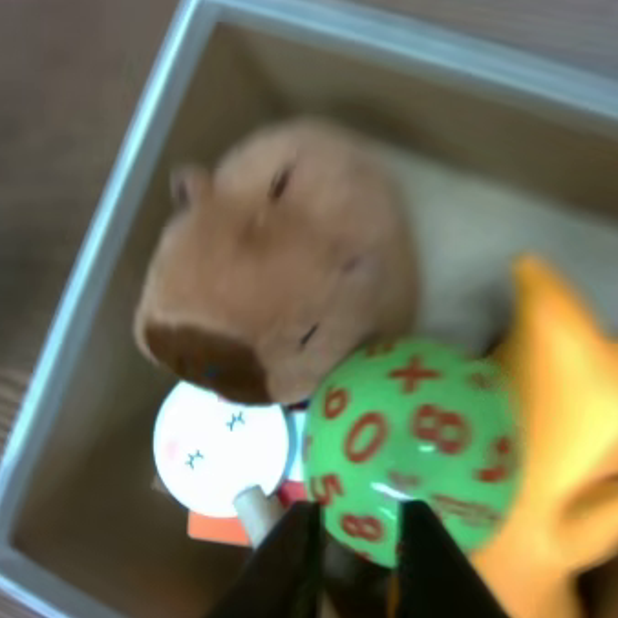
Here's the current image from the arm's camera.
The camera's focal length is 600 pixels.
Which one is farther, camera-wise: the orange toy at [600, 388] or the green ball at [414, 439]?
The orange toy.
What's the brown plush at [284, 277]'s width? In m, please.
Around 0.090 meters.
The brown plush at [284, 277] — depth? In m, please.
Around 0.157 meters.
